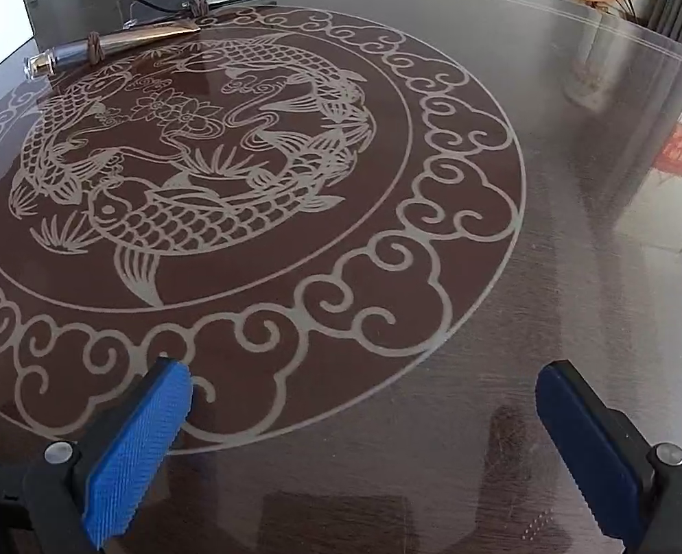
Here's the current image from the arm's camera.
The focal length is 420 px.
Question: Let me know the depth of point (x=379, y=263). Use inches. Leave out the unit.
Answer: 5.8

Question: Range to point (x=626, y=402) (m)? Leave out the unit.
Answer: 0.116

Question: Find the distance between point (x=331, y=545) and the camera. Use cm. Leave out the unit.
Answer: 9.5

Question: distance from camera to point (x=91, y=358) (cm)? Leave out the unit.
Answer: 12.1

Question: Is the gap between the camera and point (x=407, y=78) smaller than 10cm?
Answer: No.

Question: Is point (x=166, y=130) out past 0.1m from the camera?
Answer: Yes.

